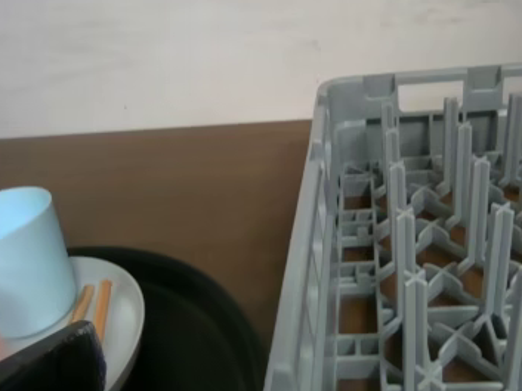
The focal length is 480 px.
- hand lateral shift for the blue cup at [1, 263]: 198 millimeters left
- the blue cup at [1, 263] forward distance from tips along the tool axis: 164 millimeters
